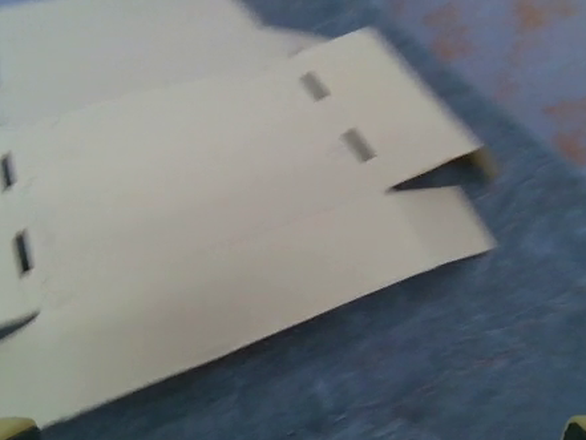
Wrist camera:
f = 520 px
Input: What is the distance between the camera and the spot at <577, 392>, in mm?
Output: about 187 mm
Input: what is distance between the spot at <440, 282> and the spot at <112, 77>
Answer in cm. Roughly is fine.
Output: about 19 cm
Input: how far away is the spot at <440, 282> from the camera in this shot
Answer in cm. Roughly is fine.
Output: about 22 cm
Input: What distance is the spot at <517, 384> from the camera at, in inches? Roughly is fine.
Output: about 7 in
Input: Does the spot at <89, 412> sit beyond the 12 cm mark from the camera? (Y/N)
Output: Y
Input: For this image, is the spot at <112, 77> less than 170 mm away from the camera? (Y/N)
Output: N
